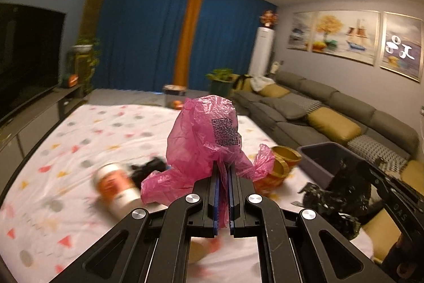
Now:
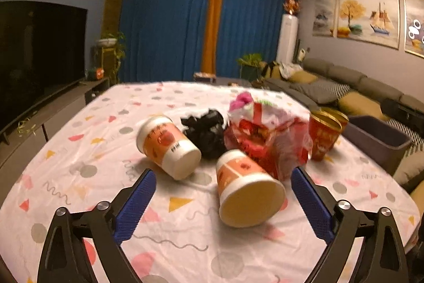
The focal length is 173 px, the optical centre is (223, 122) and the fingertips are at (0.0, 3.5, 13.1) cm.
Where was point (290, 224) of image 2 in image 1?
[220, 265]
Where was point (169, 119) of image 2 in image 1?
[118, 164]
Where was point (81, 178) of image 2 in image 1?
[51, 212]
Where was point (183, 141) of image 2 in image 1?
[127, 191]
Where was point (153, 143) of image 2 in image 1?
[102, 190]
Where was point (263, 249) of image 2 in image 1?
out of view
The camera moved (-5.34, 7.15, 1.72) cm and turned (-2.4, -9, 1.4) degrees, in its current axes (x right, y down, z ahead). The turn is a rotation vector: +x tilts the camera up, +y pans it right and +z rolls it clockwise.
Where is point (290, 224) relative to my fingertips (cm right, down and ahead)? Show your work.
Same point in image 1: (220, 265)
Lens distortion: too large to triangulate
Depth by eye ≈ 17.6 cm
Right of the camera ≈ 8.2 cm
Down from the camera ≈ 12.6 cm
Offset = (right, down, depth) - fingertips = (8.2, 12.6, 17.6) - (0.0, 3.5, 13.1) = (8.2, 9.1, 4.5) cm
Would closing now pinch that exact spot? no
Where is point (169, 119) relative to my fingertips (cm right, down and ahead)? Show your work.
Same point in image 1: (118, 164)
Lens distortion: too large to triangulate
Depth by eye ≈ 25.4 cm
Right of the camera ≈ -8.2 cm
Down from the camera ≈ -0.5 cm
Offset = (right, down, depth) - fingertips = (-8.2, -0.5, 25.4) - (0.0, 3.5, 13.1) = (-8.2, -4.0, 12.3) cm
Would closing now pinch that exact spot? no
